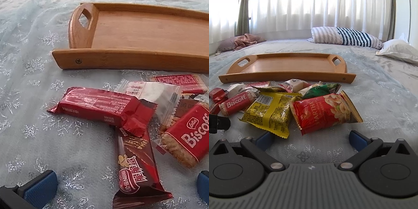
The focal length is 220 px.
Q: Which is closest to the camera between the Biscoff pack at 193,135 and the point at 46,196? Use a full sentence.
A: In this photo, of the Biscoff pack at 193,135 and the point at 46,196, the one closer to the camera is the point at 46,196.
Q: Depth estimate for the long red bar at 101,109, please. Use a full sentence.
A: From the lens, the long red bar at 101,109 is about 171 mm away.
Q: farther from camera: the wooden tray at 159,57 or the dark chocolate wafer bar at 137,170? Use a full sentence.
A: Comparing how far the wooden tray at 159,57 and the dark chocolate wafer bar at 137,170 are from the camera, the farther is the wooden tray.
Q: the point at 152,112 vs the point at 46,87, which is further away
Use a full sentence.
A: Between the point at 152,112 and the point at 46,87, the greater distance from the camera belongs to the point at 46,87.
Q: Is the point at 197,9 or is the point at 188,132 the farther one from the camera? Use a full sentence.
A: Of the two, the point at 197,9 and the point at 188,132, the farther is the point at 197,9.
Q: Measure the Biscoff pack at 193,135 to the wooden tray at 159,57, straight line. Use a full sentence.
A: The distance of the Biscoff pack at 193,135 from the wooden tray at 159,57 is about 122 mm.
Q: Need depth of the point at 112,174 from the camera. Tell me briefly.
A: The point at 112,174 is at a depth of 149 mm.
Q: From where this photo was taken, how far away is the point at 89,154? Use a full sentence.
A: The estimated depth of the point at 89,154 from the camera is 163 mm.
